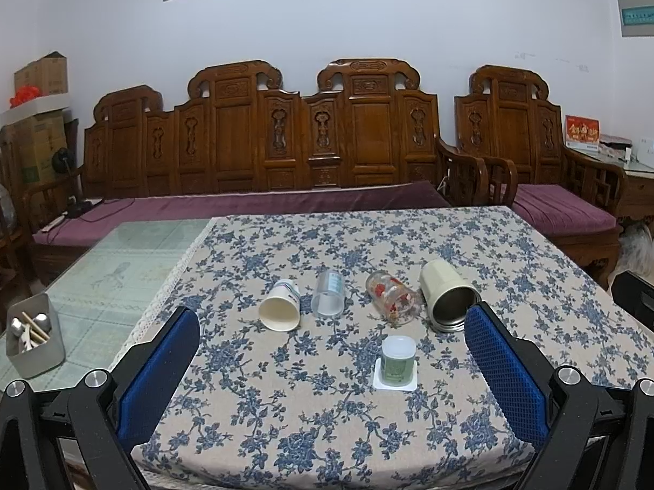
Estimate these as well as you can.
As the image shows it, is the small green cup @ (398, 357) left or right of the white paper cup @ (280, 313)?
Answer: right
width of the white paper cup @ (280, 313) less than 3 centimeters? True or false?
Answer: false
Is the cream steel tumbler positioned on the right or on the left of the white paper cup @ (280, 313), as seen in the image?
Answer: right
